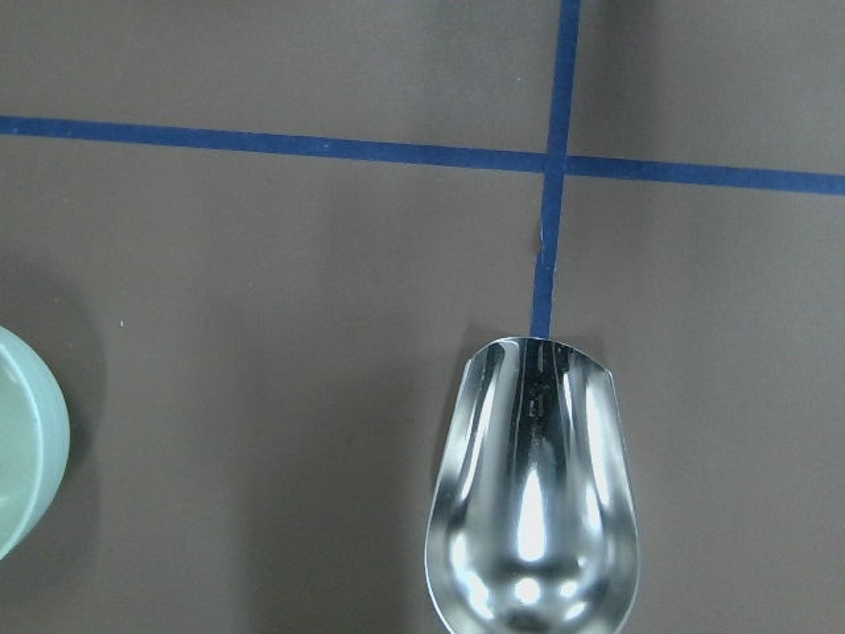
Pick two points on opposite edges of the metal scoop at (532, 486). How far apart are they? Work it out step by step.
True size: about 9.2 cm
Edge pixels: (437, 486), (629, 486)
Size in the image = 629 - 437 = 192 px
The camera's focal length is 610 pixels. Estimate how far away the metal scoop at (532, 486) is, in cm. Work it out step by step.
Depth = focal length * true size / size in the image = 610 * 9.2 / 192 = 29.2 cm
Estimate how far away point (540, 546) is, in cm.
28.6
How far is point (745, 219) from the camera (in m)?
0.306
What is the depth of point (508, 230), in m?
0.312
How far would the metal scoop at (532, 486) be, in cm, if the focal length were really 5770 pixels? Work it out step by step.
Depth = focal length * true size / size in the image = 5770 * 9.2 / 192 = 276.5 cm
